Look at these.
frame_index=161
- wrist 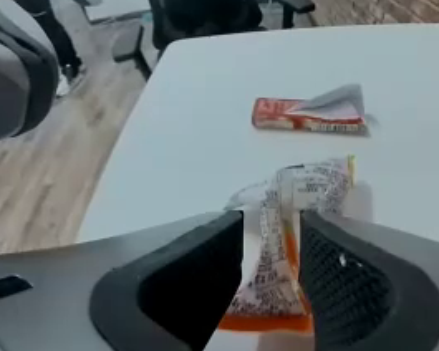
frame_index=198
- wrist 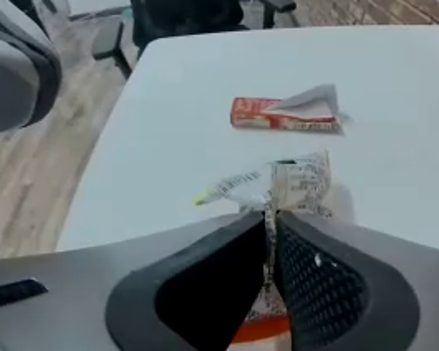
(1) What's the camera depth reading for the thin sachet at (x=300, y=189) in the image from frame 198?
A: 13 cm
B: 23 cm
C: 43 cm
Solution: A: 13 cm
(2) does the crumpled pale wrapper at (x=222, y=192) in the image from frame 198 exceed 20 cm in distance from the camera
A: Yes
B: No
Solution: B: No
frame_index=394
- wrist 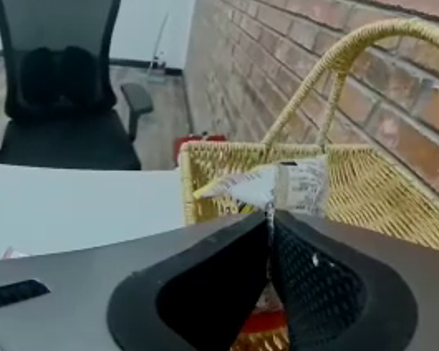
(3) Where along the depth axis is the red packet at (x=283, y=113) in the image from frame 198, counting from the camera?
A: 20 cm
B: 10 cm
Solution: A: 20 cm
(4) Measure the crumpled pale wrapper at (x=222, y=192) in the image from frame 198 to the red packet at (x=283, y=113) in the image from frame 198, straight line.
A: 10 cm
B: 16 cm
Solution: A: 10 cm
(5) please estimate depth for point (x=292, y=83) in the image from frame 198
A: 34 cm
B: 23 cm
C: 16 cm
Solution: B: 23 cm
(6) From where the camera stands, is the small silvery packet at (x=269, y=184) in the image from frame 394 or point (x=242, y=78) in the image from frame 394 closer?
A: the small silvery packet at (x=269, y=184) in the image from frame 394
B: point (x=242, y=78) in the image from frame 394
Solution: A: the small silvery packet at (x=269, y=184) in the image from frame 394
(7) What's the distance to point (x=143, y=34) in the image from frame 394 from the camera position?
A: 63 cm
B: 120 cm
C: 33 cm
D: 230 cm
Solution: D: 230 cm
